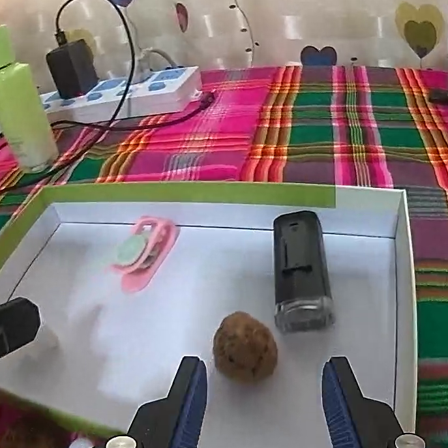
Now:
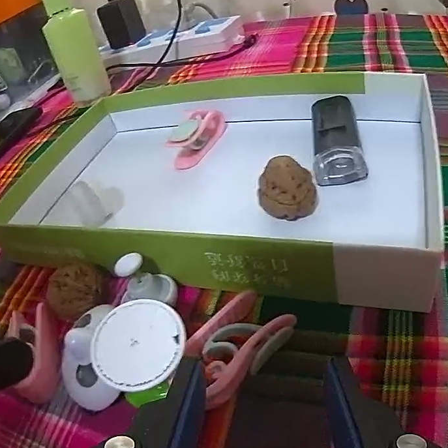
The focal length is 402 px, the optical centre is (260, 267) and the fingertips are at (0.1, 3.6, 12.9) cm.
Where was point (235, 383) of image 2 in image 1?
out of view
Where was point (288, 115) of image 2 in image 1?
[248, 223]
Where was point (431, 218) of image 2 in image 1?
[404, 382]
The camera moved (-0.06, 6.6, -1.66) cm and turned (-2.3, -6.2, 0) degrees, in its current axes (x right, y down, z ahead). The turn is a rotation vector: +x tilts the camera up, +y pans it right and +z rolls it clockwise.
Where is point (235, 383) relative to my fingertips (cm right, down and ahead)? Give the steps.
Same point in image 1: out of view, so can't triangulate
Depth ≈ 13.5 cm
Right of the camera = (x - centre x) * depth / focal length = (235 - 260) * 13.5 / 402 = -0.8 cm
Down from the camera = (y - centre y) * depth / focal length = (383 - 267) * 13.5 / 402 = 3.9 cm
From the fingertips = (right, down, depth) - fingertips = (-0.8, 3.9, 13.5) - (0.1, 3.6, 12.9) = (-0.9, 0.3, 0.6) cm
Is that point where the fingertips would close? yes
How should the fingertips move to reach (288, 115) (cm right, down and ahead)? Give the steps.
Same point in image 1: (248, 223)
Lens distortion: too large to triangulate
Depth ≈ 25.3 cm
Right of the camera ≈ 1.9 cm
Down from the camera ≈ -10.1 cm
From the fingertips = (right, down, depth) - fingertips = (1.9, -10.1, 25.3) - (0.1, 3.6, 12.9) = (1.8, -13.7, 12.4) cm
Is that point where the fingertips would close? no
